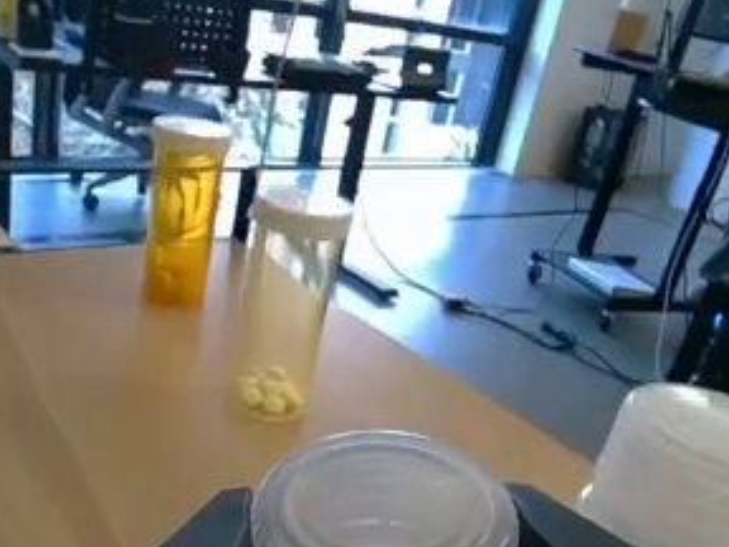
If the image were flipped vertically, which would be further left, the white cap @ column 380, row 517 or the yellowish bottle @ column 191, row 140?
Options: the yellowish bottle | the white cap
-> the yellowish bottle
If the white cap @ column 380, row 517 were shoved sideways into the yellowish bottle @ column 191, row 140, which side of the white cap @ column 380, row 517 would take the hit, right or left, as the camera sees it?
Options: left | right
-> left
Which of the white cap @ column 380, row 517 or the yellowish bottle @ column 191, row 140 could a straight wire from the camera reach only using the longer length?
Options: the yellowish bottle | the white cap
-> the yellowish bottle
